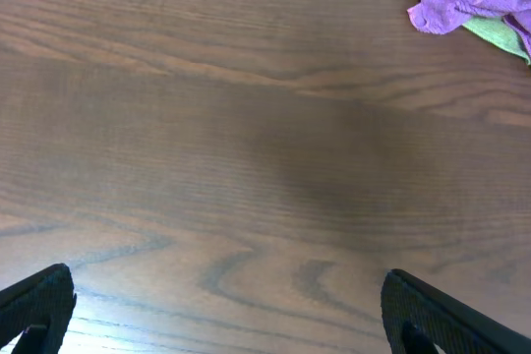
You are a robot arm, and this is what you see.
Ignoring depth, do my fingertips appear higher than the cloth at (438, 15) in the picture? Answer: No.
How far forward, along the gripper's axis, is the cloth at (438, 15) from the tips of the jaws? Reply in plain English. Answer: The along-axis distance from the fingertips to the cloth at (438, 15) works out to 35.5 cm.
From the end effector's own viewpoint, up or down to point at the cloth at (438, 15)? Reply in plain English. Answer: To line up on the cloth at (438, 15), the camera view shows the gripper should go up.
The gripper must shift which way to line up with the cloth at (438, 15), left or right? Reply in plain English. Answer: Relative to the gripper, the cloth at (438, 15) is on the right.
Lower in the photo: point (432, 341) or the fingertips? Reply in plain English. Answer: Point (432, 341) is lower in the photo.
